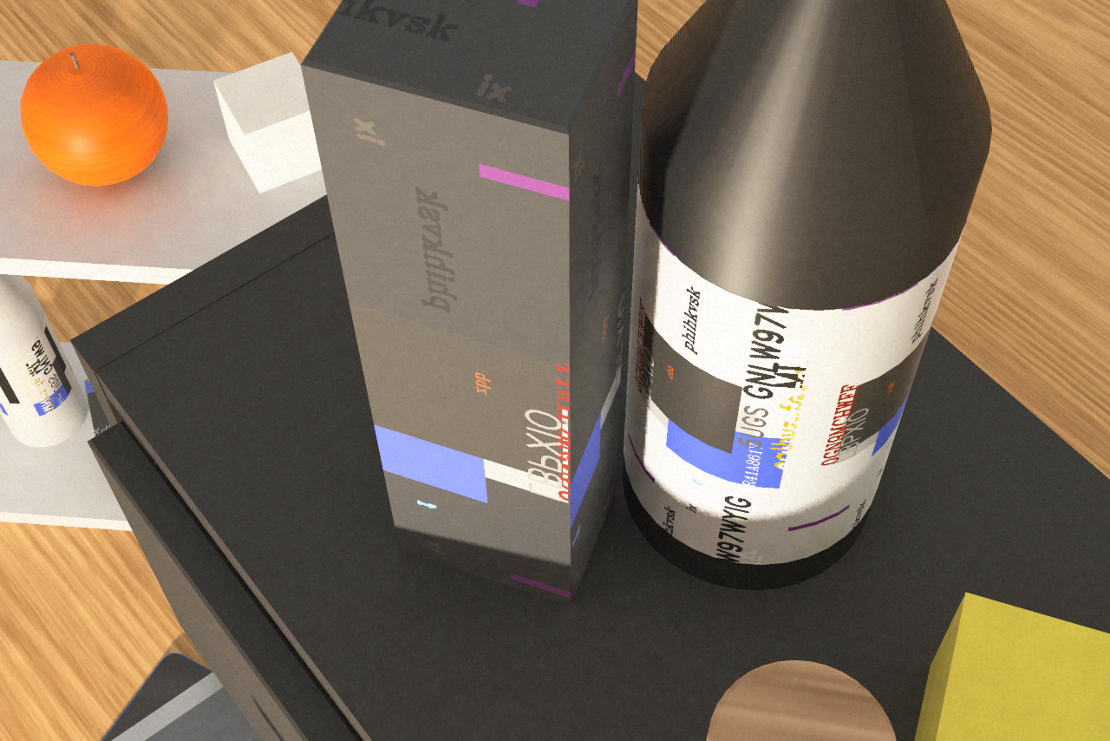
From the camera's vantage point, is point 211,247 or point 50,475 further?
point 50,475

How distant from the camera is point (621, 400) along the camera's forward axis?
433 mm

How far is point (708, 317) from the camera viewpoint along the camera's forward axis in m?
0.31

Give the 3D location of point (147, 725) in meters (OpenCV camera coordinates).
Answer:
(-0.157, 0.137, 0.578)

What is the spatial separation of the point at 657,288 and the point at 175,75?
2.202 ft

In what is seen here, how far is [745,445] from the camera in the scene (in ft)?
1.12

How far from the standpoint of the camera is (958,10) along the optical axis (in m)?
1.41

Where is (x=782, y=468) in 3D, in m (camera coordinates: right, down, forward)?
(0.053, 0.023, 0.347)

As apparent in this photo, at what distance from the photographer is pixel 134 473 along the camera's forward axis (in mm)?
440

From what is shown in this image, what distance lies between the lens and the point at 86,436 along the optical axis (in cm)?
113.1

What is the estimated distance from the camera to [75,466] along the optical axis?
1.12 meters

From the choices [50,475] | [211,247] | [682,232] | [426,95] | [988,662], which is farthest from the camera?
[50,475]

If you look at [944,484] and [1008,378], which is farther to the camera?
[1008,378]

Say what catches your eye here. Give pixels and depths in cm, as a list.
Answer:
- box (485, 265): 28.6 cm

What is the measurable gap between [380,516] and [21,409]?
75.1cm

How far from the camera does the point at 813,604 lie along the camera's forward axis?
0.40 meters

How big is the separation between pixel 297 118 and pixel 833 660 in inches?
21.28
